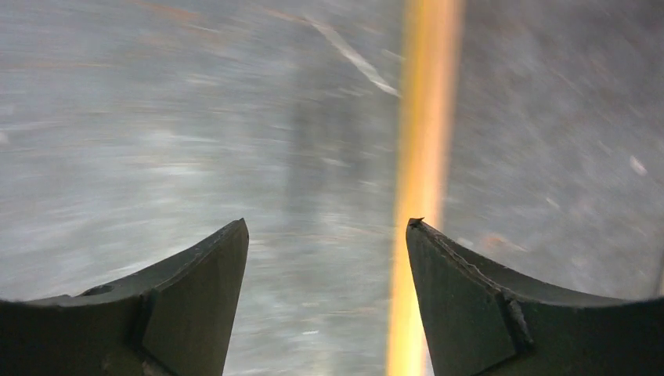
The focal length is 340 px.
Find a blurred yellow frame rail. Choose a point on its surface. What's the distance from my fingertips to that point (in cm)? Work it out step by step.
Where the fingertips would meet: pixel (326, 227), depth ≈ 15.0 cm
Blurred yellow frame rail: pixel (427, 117), depth ≈ 22.0 cm
Forward = object depth − fingertip depth = 22.0 − 15.0 = 7.0 cm
Right of the fingertips ≈ 6.5 cm
Down from the fingertips ≈ -6.3 cm
Straight-line distance = √(forward² + right² + down²) = √(7.0² + 6.5² + (-6.3)²) = 11.4 cm
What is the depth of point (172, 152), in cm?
20.4
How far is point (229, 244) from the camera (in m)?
0.121
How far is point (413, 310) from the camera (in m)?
0.257
